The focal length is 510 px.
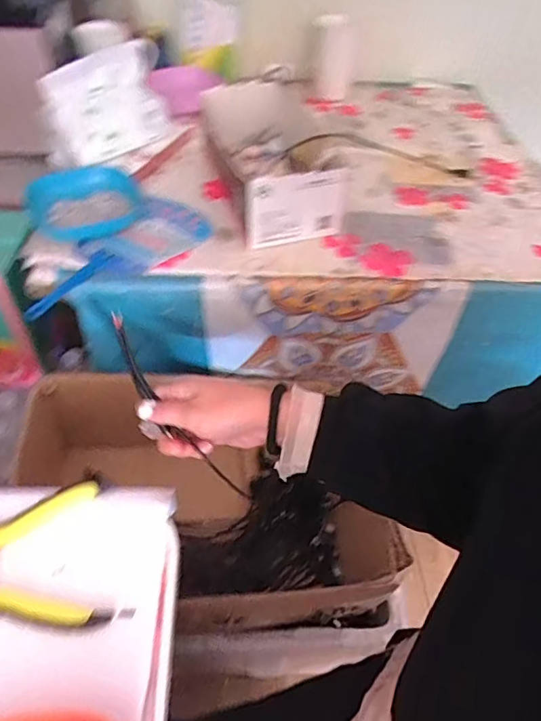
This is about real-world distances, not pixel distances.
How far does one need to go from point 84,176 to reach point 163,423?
0.380 m

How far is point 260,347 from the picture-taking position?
67.9 cm

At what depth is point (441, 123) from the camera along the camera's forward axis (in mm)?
855

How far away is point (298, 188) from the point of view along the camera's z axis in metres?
0.588

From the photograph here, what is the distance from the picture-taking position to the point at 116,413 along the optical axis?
2.365 feet

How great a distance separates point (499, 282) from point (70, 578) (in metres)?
0.550

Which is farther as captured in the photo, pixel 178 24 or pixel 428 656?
pixel 178 24

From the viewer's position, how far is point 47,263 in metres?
0.596

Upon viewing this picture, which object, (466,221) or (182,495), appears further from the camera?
(182,495)

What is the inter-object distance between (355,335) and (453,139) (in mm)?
413

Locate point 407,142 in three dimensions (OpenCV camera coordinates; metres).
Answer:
(0.213, -0.340, 0.798)

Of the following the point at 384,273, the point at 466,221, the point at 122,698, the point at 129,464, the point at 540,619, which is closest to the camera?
the point at 540,619

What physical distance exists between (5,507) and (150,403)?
0.478ft

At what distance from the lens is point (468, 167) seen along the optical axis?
0.783 meters

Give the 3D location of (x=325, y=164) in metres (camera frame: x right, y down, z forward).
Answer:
(0.073, -0.261, 0.681)

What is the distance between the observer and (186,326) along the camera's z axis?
64.2 cm

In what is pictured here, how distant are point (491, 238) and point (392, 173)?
0.610 feet

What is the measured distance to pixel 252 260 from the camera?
24.61 inches

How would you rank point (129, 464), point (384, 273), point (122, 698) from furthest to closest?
point (129, 464)
point (384, 273)
point (122, 698)

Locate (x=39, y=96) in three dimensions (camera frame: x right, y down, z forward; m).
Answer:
(-0.291, -0.333, 0.645)

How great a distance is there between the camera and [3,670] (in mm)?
359

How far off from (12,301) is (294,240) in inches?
15.94

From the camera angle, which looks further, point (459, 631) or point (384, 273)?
point (384, 273)
